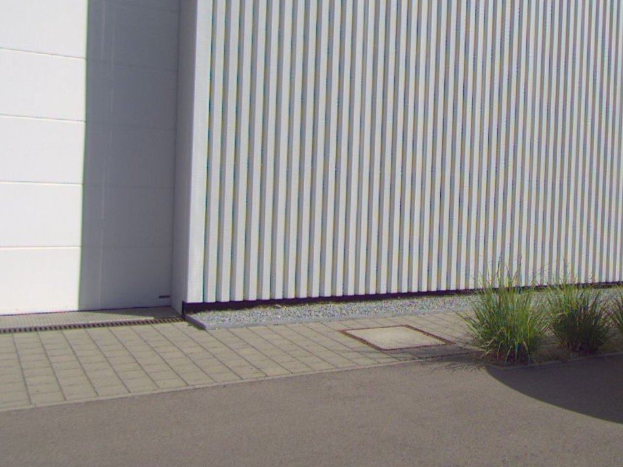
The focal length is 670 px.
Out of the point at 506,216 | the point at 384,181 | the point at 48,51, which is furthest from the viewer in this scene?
the point at 506,216

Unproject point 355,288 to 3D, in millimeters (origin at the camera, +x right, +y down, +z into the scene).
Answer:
(511, 610, 7735)

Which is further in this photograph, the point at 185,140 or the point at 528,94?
the point at 528,94

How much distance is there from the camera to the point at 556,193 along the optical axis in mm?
9154

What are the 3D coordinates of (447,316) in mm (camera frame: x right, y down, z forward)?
(1478, 861, 7132)

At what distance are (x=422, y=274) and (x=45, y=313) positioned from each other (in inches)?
166

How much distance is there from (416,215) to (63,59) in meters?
4.22

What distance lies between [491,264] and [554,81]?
2.65 m

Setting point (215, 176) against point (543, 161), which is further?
point (543, 161)

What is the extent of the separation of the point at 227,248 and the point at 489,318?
2830 mm

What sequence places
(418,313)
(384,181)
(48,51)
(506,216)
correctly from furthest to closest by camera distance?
(506,216), (384,181), (418,313), (48,51)

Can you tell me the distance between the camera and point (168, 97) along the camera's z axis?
7.27 meters

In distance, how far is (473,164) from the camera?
841cm

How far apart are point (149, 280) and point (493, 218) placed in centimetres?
437

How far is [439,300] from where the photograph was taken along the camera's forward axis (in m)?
7.85

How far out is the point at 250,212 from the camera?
7104mm

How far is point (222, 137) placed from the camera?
6884 millimetres

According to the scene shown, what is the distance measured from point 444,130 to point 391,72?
1001 millimetres

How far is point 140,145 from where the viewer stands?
717cm

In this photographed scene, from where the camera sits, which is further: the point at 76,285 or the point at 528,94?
the point at 528,94

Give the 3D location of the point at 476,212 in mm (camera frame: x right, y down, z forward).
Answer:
(2147, -255, 8519)

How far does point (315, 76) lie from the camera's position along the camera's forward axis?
7288 mm

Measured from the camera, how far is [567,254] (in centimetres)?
934
